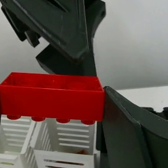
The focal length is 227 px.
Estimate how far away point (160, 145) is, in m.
0.07
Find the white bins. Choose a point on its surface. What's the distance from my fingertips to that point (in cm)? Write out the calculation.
Where the fingertips would meet: at (52, 94), depth: about 14.9 cm
White bins: at (40, 165), depth: about 28.8 cm
Ahead = object depth - fingertip depth = 28.8 - 14.9 = 13.9 cm
Right of the fingertips: about -1.7 cm
Down from the fingertips: about 11.2 cm
Straight-line distance = sqrt(ahead^2 + right^2 + down^2) = sqrt(13.9^2 + (-1.7)^2 + 11.2^2) = 17.9 cm
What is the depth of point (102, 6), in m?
0.25
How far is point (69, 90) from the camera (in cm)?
13.1
